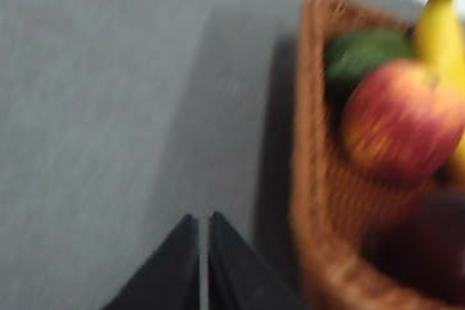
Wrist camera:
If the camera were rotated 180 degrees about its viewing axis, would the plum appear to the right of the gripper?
No
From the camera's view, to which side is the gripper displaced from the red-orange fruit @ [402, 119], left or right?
Left
